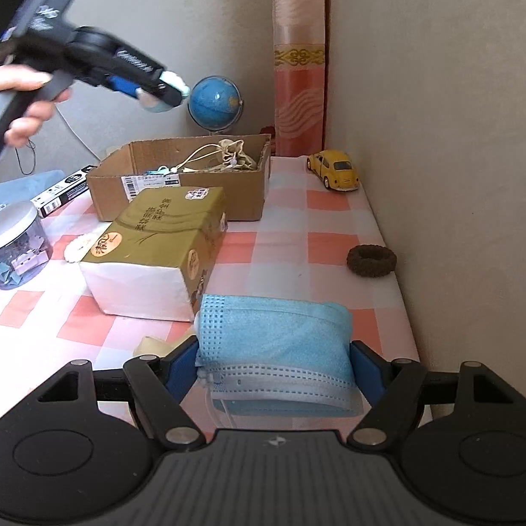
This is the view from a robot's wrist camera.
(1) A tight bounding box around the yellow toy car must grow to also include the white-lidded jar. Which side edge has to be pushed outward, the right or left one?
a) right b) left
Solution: b
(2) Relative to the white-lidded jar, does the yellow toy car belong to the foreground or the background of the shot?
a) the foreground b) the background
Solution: b
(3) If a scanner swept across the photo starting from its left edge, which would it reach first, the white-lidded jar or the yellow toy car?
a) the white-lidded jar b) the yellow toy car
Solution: a
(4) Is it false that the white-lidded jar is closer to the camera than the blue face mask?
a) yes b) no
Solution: a
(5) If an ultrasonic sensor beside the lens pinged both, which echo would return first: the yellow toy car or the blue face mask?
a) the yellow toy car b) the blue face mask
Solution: b
